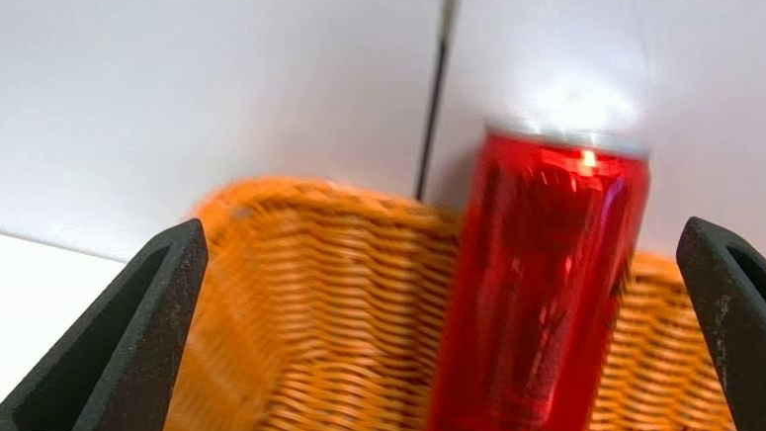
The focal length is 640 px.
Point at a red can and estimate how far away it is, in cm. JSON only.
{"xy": [553, 221], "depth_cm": 19.5}
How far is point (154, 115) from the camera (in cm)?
27.7
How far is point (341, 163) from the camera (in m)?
0.274
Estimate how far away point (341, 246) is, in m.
0.283
